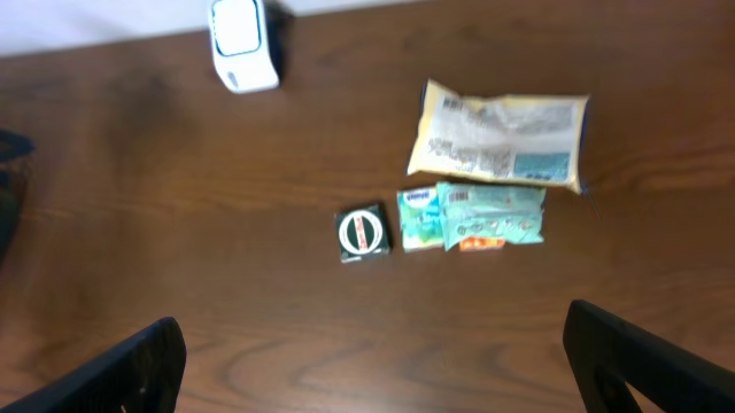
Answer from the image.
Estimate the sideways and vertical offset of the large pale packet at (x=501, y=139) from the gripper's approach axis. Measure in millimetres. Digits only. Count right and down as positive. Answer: [171, 49]
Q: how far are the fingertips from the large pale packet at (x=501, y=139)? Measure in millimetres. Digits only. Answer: 432
